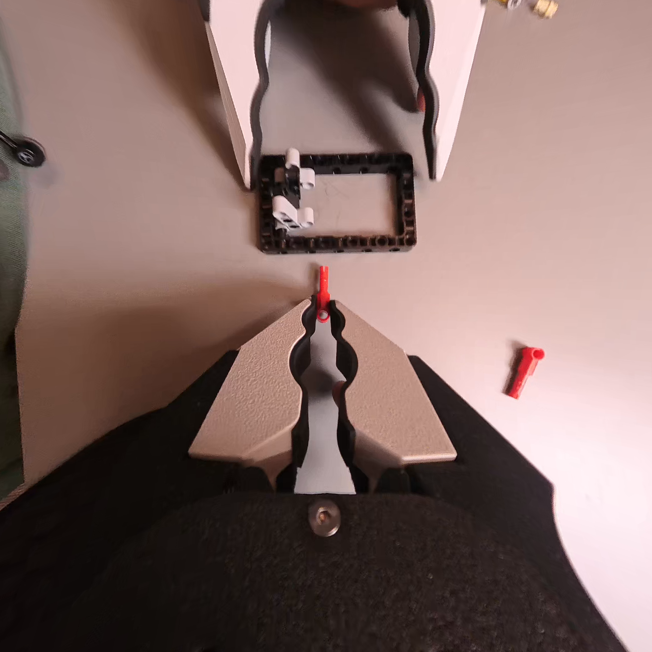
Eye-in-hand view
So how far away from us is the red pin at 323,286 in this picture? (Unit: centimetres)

15.1

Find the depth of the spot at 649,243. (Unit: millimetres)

164

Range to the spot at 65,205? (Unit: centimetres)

16.0

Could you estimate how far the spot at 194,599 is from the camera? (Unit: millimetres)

41

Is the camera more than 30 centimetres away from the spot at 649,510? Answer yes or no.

no

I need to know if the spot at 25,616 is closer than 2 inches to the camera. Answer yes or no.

no

